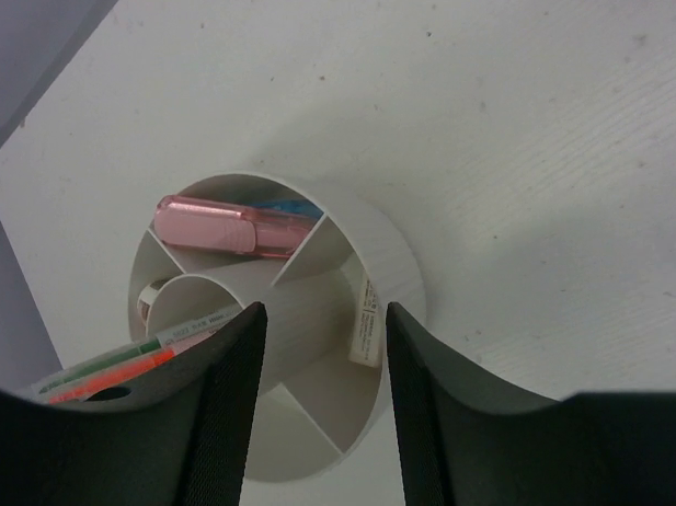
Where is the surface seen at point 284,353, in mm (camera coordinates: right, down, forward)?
(-23, 42, 180)

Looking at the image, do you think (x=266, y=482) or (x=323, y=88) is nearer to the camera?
(x=266, y=482)

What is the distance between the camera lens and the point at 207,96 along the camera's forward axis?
316 mm

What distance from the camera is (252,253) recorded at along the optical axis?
213mm

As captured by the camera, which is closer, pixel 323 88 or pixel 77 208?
pixel 323 88

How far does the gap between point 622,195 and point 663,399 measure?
0.210 m

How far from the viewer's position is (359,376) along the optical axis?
0.703ft

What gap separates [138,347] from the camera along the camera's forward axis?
0.585 ft

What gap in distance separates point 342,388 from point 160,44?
11.58 inches

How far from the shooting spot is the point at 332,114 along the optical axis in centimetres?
27.3

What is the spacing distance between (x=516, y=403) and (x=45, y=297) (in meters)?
0.478

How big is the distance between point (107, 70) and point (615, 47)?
0.366 metres

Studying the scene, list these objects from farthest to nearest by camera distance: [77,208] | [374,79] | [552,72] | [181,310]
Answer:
[77,208]
[374,79]
[552,72]
[181,310]

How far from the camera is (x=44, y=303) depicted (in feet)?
1.394

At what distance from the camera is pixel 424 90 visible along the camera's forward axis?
0.247m

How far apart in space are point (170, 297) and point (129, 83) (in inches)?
9.67

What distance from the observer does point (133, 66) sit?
1.137 feet

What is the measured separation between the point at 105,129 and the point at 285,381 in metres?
0.295

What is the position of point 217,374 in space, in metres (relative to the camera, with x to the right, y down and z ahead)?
(-0.026, 0.026, 0.092)

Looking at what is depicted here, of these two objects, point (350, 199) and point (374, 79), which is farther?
point (374, 79)

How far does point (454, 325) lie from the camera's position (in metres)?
0.250

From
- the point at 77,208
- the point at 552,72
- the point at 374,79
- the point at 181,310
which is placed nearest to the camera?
the point at 181,310

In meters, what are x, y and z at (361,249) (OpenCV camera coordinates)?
(0.009, -0.001, 0.169)
